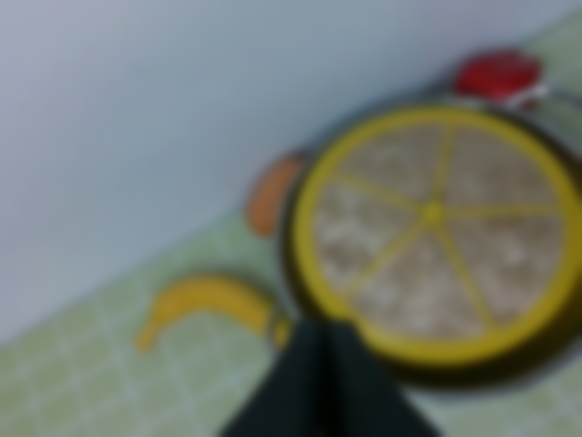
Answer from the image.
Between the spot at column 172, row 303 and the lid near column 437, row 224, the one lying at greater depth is the spot at column 172, row 303.
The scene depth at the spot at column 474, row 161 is 43 cm.
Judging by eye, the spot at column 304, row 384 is 9 cm from the camera.
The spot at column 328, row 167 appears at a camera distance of 46 cm.
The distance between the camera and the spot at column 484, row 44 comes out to 54 cm.
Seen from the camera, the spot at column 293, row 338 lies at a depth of 10 cm.
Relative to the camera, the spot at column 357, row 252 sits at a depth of 43 cm.
